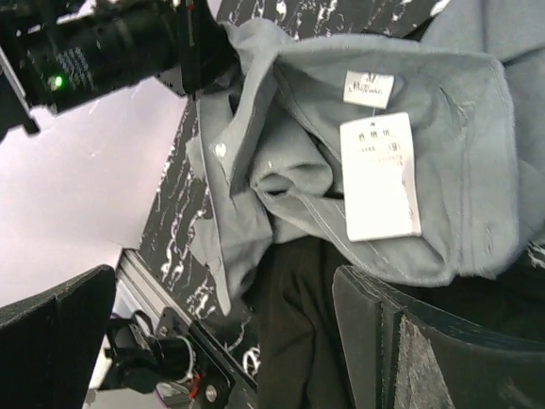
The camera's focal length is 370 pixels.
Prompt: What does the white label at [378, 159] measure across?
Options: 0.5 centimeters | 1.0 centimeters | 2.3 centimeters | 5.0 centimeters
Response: 5.0 centimeters

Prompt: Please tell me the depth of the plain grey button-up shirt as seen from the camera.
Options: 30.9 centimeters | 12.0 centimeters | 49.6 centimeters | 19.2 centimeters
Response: 30.9 centimeters

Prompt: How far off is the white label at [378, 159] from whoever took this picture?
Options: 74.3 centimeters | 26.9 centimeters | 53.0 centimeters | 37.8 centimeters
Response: 26.9 centimeters

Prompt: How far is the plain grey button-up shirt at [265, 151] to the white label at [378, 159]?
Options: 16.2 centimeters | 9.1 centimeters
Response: 9.1 centimeters

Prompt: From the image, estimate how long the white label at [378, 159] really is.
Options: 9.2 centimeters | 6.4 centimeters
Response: 9.2 centimeters

